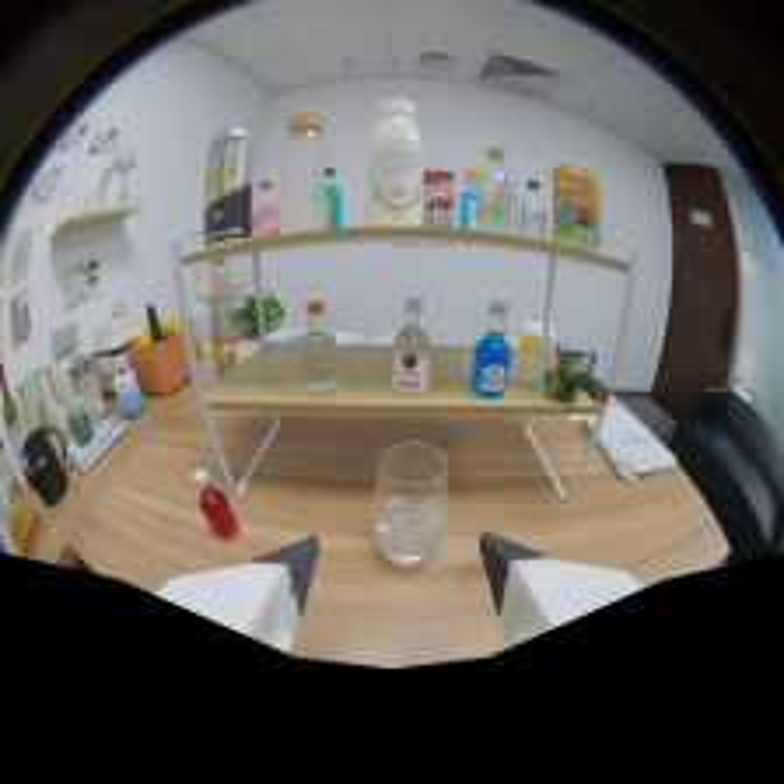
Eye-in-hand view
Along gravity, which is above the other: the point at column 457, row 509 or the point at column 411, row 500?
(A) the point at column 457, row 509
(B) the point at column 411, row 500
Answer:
B
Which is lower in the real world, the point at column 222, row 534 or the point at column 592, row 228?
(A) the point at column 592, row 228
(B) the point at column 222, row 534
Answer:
B
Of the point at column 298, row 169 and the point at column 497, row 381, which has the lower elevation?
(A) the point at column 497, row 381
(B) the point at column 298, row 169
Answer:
A
